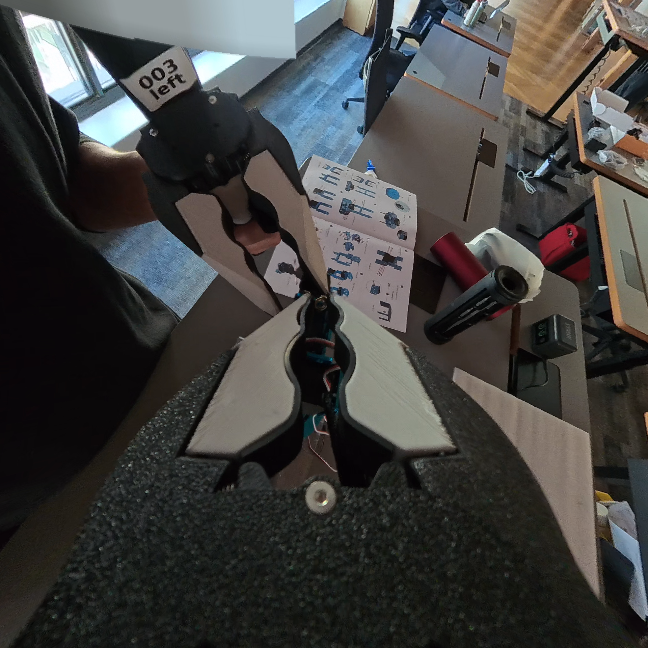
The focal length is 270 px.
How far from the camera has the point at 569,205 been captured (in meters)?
2.987

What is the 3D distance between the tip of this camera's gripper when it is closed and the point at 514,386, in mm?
548

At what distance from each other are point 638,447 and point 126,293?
2.932m

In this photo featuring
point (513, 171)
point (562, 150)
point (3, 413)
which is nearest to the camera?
point (3, 413)

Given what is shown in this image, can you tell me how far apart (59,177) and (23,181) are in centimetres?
6.5

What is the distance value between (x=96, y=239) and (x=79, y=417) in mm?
1787

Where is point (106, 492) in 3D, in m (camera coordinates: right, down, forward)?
(-0.045, 0.035, 0.056)

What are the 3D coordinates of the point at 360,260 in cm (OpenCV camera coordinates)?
(7.6, -13.3, 56.6)

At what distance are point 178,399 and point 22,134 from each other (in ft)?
0.922

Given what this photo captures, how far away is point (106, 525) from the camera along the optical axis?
51 millimetres

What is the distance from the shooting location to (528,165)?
10.345 feet

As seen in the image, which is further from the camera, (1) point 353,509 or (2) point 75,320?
(2) point 75,320

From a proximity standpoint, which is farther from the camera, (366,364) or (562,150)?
(562,150)

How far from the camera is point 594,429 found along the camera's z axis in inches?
71.30

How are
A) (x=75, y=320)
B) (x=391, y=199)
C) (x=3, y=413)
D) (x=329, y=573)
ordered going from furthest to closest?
(x=391, y=199)
(x=75, y=320)
(x=3, y=413)
(x=329, y=573)

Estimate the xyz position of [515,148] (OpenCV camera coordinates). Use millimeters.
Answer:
(2294, -2100, 3251)

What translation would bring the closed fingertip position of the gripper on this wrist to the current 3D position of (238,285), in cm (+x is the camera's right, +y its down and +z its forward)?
(-5.1, -0.8, 1.3)

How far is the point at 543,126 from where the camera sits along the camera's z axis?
3718mm

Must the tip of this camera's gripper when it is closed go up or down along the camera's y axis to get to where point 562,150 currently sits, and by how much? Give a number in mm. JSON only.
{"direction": "up", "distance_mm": 2038}

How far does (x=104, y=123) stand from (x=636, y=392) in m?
4.020

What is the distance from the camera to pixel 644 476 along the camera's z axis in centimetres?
90.9

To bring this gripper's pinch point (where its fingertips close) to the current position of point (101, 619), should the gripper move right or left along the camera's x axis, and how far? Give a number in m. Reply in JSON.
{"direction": "left", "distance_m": 0.031}

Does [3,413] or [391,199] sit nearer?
[3,413]

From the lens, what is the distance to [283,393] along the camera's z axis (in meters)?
0.078

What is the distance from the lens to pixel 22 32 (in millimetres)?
213

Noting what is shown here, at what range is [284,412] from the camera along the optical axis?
72mm

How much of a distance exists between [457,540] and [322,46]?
4618 mm
